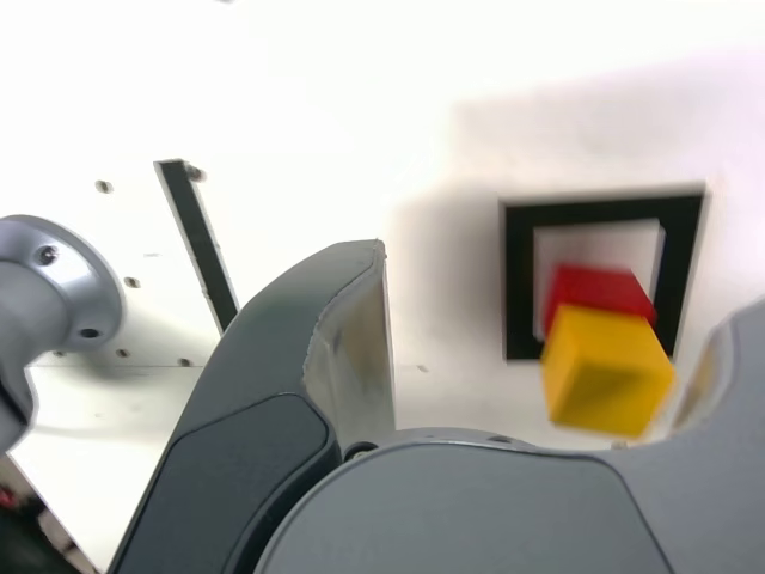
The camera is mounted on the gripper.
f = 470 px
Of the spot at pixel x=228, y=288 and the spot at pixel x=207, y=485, the spot at pixel x=207, y=485 is higher.
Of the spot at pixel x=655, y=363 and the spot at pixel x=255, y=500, the spot at pixel x=255, y=500 is higher.
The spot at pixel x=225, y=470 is 20.1cm above the tabletop.
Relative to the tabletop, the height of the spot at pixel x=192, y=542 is 21.1cm.
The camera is 24.0cm above the tabletop.
